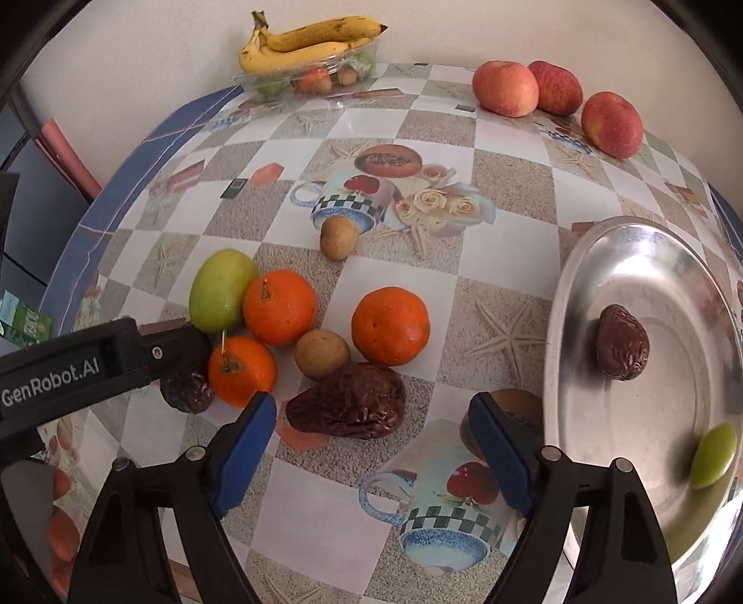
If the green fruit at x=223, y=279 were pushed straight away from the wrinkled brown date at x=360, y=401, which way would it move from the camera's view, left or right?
left
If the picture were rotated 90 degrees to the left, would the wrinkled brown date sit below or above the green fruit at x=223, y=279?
above
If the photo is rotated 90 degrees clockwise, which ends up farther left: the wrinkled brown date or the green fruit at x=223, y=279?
the wrinkled brown date
